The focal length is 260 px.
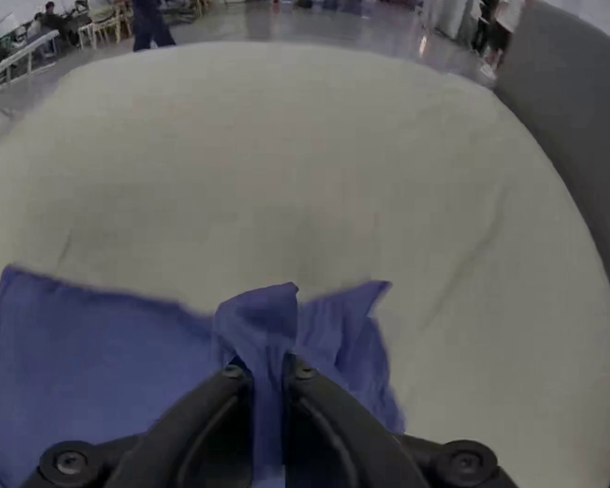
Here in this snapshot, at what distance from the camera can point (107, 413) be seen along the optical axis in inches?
7.35

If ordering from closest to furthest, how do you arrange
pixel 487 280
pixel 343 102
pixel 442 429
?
pixel 442 429, pixel 487 280, pixel 343 102

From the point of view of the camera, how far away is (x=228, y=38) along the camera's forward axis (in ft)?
7.66

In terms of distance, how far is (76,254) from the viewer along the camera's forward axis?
0.917 feet

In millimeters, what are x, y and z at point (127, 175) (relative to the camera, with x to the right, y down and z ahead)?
(-298, -118, 368)

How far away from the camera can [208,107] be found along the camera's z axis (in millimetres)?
497

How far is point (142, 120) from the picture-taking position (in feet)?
1.52

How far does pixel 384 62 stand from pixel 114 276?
102.4 centimetres

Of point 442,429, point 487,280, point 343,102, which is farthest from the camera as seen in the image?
point 343,102

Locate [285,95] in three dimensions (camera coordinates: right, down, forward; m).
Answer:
(-0.035, -0.343, 0.545)

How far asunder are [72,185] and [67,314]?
264mm

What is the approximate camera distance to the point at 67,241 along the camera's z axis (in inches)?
11.32

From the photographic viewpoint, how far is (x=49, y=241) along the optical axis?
0.925 feet

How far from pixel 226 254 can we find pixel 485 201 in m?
0.46

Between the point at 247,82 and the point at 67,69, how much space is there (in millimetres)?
4186

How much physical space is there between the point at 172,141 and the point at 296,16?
4.66 m

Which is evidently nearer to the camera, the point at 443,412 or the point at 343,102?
the point at 443,412

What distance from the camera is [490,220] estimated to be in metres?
0.40

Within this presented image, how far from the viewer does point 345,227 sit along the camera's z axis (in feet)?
1.15

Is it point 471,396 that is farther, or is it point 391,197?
point 391,197

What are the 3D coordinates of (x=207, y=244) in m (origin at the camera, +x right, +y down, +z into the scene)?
(-0.122, 0.001, 0.315)

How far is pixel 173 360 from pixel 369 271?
0.25m

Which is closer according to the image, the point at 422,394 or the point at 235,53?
the point at 422,394
